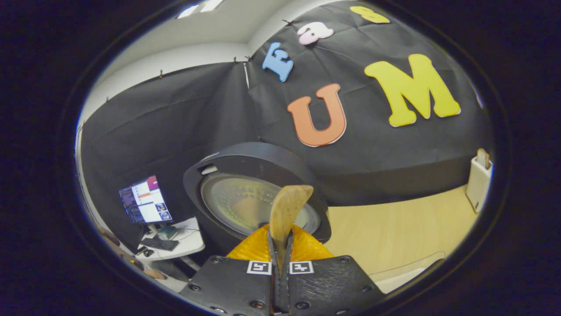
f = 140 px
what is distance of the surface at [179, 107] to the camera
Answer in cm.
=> about 71.5 cm
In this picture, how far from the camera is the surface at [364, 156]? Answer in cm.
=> about 55.1 cm
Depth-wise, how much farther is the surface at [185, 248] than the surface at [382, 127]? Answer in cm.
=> about 8.5 cm
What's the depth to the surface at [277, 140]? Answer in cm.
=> about 90.5 cm
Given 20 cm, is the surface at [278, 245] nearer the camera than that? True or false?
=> true
